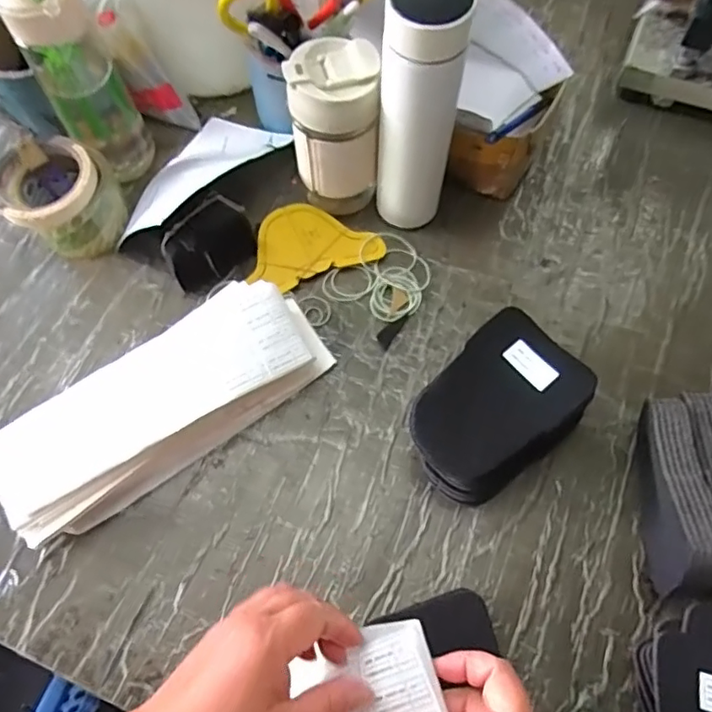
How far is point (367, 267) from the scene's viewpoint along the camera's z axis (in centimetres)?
57.3

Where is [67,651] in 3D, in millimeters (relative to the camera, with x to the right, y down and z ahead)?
(-220, 225, 441)

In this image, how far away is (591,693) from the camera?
42.3cm

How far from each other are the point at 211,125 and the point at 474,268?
33.8 cm

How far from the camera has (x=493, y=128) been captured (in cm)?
52.4

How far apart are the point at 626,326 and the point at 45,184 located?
58.5cm

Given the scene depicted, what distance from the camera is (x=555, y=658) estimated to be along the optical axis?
0.435 metres

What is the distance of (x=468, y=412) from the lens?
0.438 m

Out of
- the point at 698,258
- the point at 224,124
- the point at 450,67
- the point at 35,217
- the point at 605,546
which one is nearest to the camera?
the point at 450,67

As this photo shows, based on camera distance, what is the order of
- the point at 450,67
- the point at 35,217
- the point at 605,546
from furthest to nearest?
the point at 35,217 → the point at 605,546 → the point at 450,67

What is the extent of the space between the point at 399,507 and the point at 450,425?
9.7 centimetres

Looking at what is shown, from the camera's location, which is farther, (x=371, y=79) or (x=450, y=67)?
(x=371, y=79)

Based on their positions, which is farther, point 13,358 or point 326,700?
point 13,358

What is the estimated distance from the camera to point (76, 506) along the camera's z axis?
1.491 ft

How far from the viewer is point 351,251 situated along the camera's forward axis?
57.4 centimetres

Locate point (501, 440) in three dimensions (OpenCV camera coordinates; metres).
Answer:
(0.108, 0.063, 0.431)

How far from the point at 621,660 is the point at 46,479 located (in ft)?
1.520

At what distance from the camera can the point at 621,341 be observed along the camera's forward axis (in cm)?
54.1

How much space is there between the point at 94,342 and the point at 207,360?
0.136 meters

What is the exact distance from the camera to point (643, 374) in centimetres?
52.8

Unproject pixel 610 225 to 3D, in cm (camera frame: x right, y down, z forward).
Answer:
(25.9, -13.3, 59.0)

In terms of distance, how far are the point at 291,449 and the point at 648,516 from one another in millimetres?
301

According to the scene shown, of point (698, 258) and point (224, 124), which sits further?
point (224, 124)
